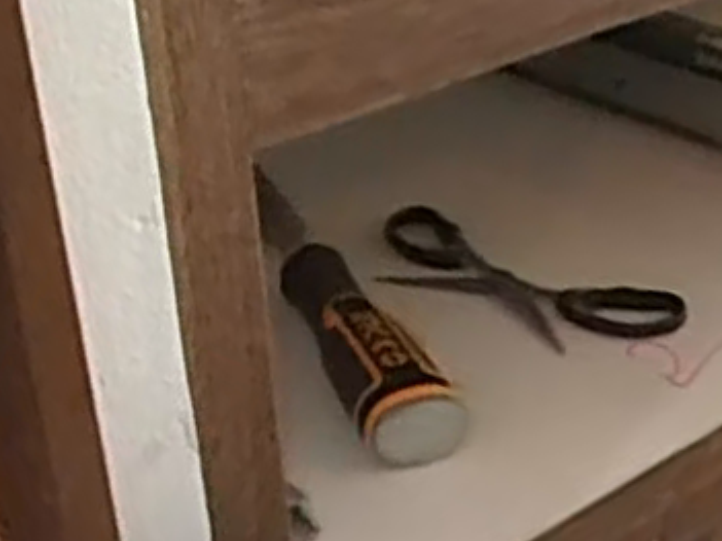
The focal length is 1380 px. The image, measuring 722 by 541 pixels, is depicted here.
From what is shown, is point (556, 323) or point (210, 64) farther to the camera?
point (556, 323)

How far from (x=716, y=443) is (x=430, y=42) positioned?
0.743 ft

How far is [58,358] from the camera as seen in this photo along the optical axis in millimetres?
264

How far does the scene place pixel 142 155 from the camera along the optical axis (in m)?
0.292

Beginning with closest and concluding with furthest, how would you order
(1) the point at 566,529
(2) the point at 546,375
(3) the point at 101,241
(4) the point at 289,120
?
1. (3) the point at 101,241
2. (4) the point at 289,120
3. (1) the point at 566,529
4. (2) the point at 546,375

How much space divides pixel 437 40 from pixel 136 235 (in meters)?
0.098

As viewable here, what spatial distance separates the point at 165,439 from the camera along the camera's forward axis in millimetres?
325

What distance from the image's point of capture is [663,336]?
564 mm

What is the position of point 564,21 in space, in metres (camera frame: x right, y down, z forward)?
(0.056, -0.068, 0.375)

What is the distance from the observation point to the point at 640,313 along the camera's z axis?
0.574 metres

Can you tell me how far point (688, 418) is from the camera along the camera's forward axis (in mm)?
525

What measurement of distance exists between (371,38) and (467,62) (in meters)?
0.032

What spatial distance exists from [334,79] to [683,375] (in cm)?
26.6

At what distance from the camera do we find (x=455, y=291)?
1.966 ft

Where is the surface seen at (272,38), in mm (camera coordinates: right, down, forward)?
(-20, -54, 318)

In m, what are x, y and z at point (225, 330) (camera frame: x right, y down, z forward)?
(-0.033, 0.015, 0.341)

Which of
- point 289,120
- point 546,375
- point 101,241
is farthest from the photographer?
point 546,375

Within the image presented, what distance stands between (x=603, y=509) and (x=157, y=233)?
0.236 m

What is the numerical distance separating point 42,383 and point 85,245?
0.039m

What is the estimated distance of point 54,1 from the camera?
26.8cm

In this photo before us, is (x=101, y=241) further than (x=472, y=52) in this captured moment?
No

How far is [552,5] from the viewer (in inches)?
14.55

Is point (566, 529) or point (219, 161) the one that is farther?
point (566, 529)
